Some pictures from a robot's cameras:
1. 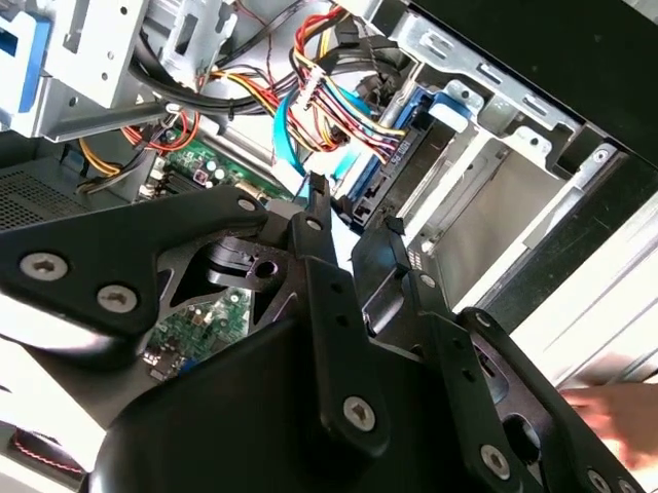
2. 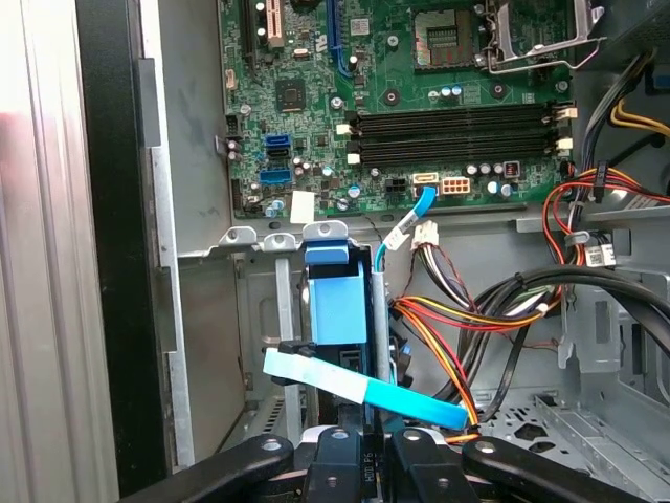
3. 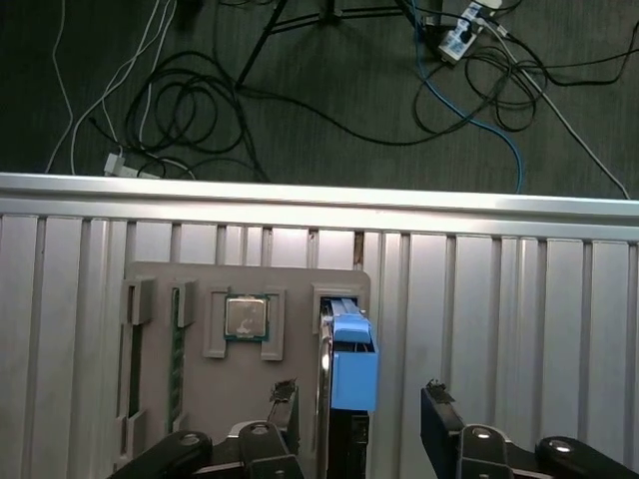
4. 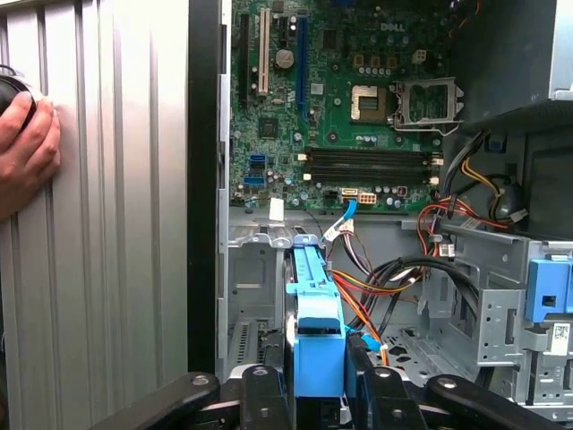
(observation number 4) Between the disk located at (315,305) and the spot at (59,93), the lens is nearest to the disk located at (315,305).
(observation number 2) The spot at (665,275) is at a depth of 21.4cm.
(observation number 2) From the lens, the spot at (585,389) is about 30.0cm away.
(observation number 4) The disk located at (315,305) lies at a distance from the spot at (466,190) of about 34.5cm.
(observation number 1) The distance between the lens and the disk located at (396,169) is 19.4cm.
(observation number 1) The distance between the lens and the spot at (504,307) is 19.0cm.
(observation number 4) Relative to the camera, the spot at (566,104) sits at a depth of 27.4cm.
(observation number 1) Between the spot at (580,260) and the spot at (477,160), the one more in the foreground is the spot at (580,260).
